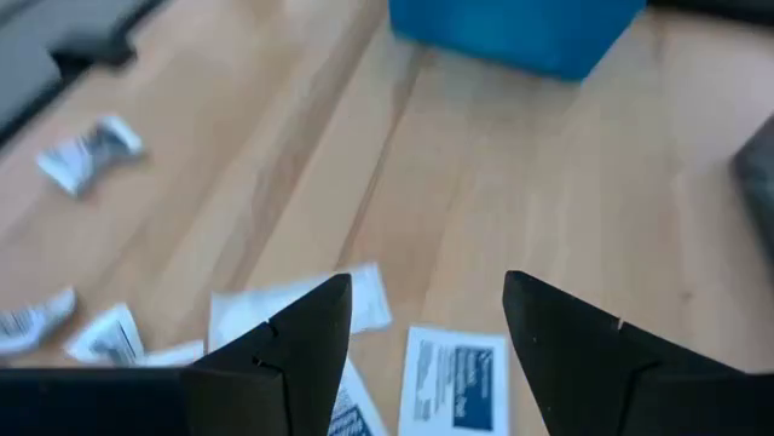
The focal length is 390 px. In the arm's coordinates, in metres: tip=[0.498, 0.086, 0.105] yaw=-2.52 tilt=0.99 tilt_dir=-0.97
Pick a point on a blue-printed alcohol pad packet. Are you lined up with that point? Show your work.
Blue-printed alcohol pad packet: pixel (455, 368)
Spot straight below the gripper: (402, 377)
Gap right in the picture ≈ 0.026 m
Gap up in the picture ≈ 0.005 m
Picture right, in the arm's axes = (cos(yaw), sin(yaw)) = (cos(-2.52), sin(-2.52)) = (-0.813, -0.582)
Picture up, in the arm's axes = (-sin(yaw), cos(yaw)) = (0.582, -0.813)
Move = gap right × picture right + gap up × picture up = 0.026 × (-0.813, -0.582) + 0.005 × (0.582, -0.813) = (-0.018, -0.019) m
New position = tip + move = (0.498, 0.086) + (-0.018, -0.019) = (0.480, 0.067) m
Distance to move = √((-0.018)² + (-0.019)²) = 0.026 m
Lined up (within 0.02 m)? 0.026 ≥ 0.02, so no
